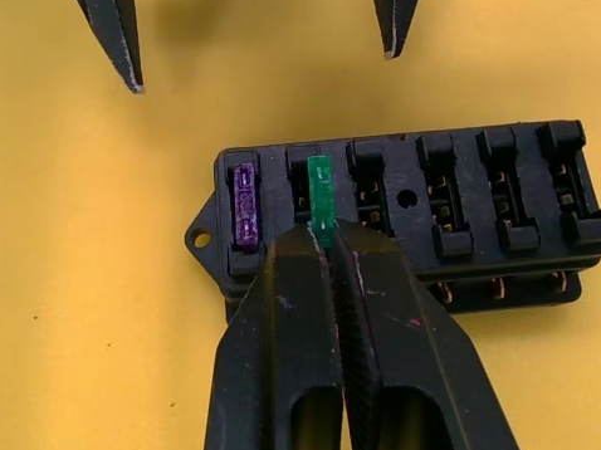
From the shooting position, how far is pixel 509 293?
0.130 metres

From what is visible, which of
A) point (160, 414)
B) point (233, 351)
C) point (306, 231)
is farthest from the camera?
point (160, 414)

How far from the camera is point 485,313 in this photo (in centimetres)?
13.9

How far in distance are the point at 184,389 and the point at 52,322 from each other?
0.135ft

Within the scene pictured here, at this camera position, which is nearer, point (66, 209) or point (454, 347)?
point (454, 347)

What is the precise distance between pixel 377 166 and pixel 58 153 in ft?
0.319

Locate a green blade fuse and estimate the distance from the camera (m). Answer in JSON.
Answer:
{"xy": [319, 191], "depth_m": 0.108}

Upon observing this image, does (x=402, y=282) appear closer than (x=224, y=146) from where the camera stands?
Yes

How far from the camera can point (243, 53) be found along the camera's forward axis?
15.9 centimetres

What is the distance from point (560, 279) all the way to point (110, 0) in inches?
5.35

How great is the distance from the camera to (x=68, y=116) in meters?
0.150

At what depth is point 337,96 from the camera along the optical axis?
154 mm

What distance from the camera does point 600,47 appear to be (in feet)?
0.523

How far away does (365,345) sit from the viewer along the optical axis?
0.064 metres

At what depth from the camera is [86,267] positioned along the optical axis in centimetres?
13.8

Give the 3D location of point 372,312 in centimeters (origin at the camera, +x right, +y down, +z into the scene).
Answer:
(1.0, 1.2, 6.8)

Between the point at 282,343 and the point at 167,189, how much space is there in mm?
93

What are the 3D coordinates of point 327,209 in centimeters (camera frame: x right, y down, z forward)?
(0.6, -0.3, 10.7)
